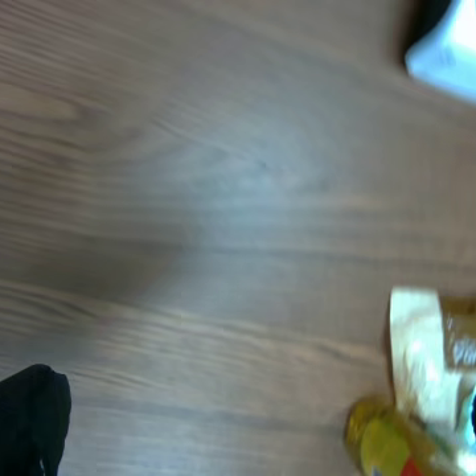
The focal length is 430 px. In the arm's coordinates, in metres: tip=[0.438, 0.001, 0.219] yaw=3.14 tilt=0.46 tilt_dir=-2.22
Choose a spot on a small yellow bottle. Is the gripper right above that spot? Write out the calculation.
Small yellow bottle: at (393, 448)
Spot straight below the gripper: (176, 257)
Gap right in the picture ≈ 0.149 m
Gap up in the picture ≈ -0.139 m
Picture right, in the arm's axes = (cos(yaw), sin(yaw)) = (cos(3.14), sin(3.14)) = (-1.000, 0.002)
Picture up, in the arm's axes = (-sin(yaw), cos(yaw)) = (-0.002, -1.000)
Move = gap right × picture right + gap up × picture up = 0.149 × (-1.000, 0.002) + (-0.139) × (-0.002, -1.000) = (-0.149, 0.139) m
Goal = tip + move = (0.438, 0.001) + (-0.149, 0.139) = (0.289, 0.140) m
Distance to move = √((-0.149)² + 0.139²) = 0.204 m
Lined up (within 0.02 m)? 0.204 ≥ 0.02, so no
